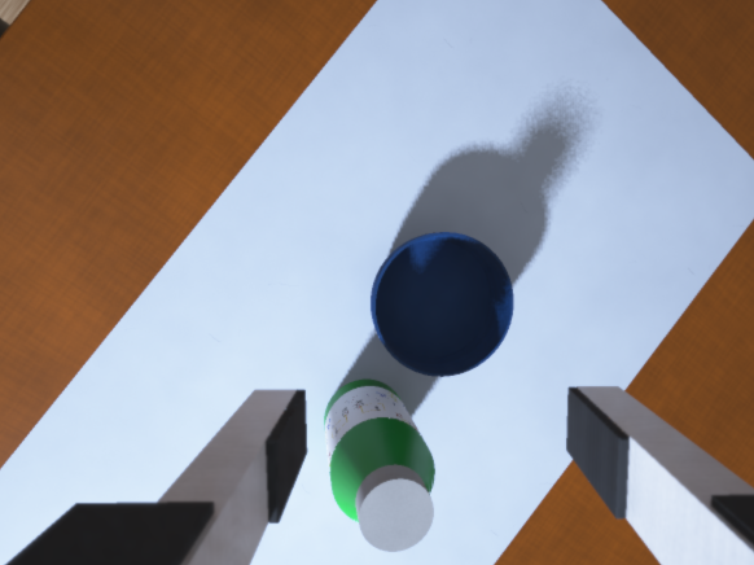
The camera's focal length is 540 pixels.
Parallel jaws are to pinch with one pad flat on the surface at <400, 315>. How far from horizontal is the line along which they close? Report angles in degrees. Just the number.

90

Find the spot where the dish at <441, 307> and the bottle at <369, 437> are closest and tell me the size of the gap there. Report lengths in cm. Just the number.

2

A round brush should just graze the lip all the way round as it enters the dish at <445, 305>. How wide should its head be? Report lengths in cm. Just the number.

7

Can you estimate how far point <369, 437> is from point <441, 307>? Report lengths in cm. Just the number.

10

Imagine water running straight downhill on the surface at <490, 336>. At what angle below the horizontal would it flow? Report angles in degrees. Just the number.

84

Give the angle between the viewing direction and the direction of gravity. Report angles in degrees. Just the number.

10

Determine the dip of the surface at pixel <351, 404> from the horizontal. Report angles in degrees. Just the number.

90

